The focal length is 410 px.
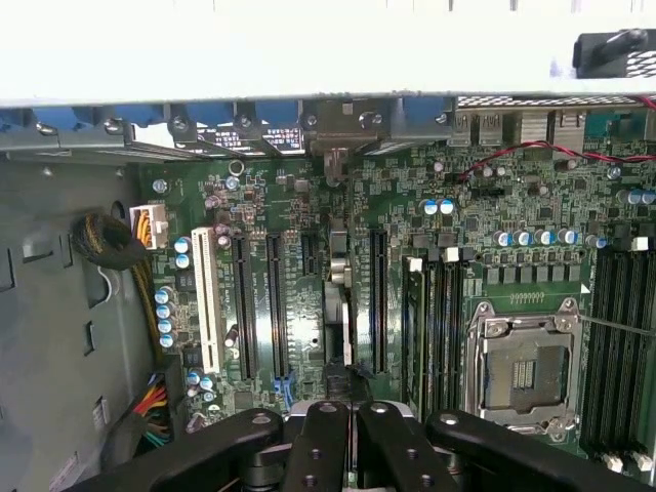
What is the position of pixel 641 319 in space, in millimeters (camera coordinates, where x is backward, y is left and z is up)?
(-258, -203, -44)

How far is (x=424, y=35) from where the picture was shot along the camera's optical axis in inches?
3.29

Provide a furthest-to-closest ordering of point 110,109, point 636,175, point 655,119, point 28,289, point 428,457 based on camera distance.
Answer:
point 636,175, point 655,119, point 28,289, point 110,109, point 428,457

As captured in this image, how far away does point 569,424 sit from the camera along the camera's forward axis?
0.880 ft

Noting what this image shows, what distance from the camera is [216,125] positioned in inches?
4.80

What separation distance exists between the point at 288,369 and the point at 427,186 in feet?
0.46

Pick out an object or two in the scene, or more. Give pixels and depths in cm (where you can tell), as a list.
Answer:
- gpu [344,306]
- green motherboard [492,205]: 24.2 cm

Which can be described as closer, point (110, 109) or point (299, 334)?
point (110, 109)

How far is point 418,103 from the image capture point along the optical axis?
0.11 m

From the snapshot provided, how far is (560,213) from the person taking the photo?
9.66 inches

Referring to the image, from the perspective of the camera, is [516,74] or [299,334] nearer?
[516,74]

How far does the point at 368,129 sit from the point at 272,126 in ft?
0.10

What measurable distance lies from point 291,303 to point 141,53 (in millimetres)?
182

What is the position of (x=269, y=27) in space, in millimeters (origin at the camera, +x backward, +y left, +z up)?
(-82, 12, 46)

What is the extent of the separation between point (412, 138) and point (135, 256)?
14.0cm

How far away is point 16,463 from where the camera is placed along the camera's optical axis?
0.454 feet

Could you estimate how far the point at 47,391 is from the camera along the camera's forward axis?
0.15 metres

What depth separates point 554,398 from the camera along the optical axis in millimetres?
265
